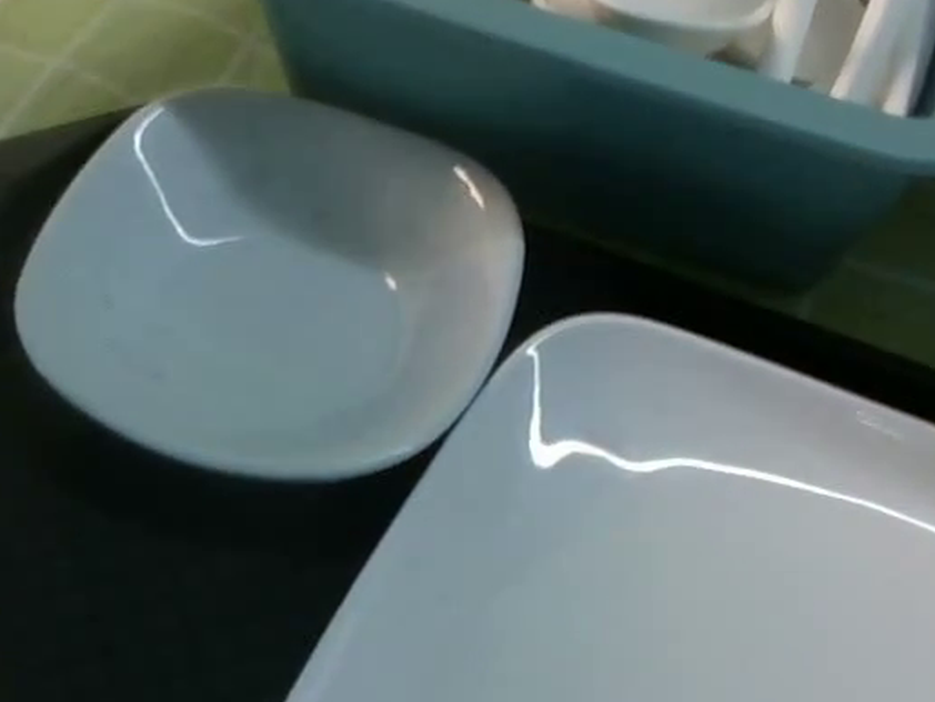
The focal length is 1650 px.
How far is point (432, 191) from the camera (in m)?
0.46
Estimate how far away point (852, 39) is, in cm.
45.2
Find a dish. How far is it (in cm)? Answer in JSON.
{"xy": [264, 286], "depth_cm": 47.2}
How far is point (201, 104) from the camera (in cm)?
47.2
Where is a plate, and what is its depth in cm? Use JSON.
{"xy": [763, 675], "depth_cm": 40.3}
